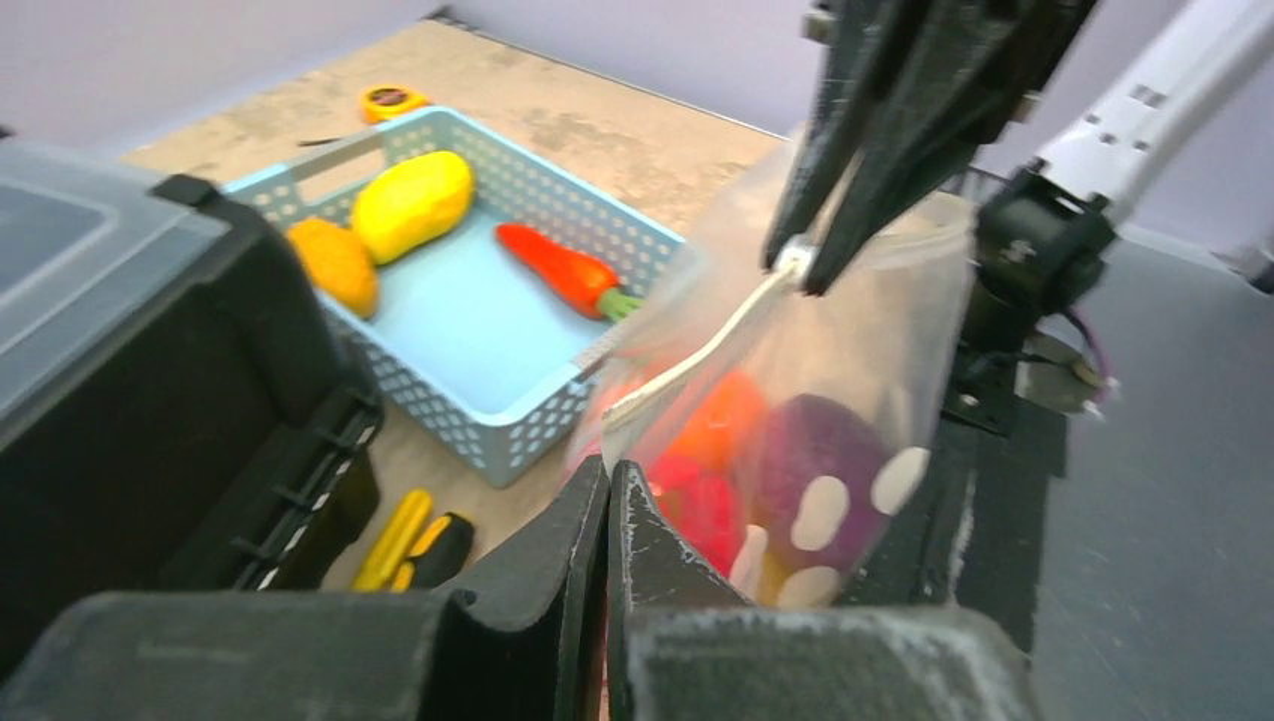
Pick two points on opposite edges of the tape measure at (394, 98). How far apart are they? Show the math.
True span ≈ 5.9 cm
Opposite edges: (362, 109), (414, 92)
Apparent span = √((414 - 362)² + (109 - 92)²) = 55 px
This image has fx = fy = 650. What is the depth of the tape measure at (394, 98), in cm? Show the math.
Distance = focal length × true span / apparent span = 650 × 5.9 / 55 = 69.7 cm
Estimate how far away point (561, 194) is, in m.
0.516
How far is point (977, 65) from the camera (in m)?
0.157
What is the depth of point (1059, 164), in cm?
42.3
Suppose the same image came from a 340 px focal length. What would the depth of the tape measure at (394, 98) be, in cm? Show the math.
Distance = focal length × true span / apparent span = 340 × 5.9 / 55 = 36.5 cm
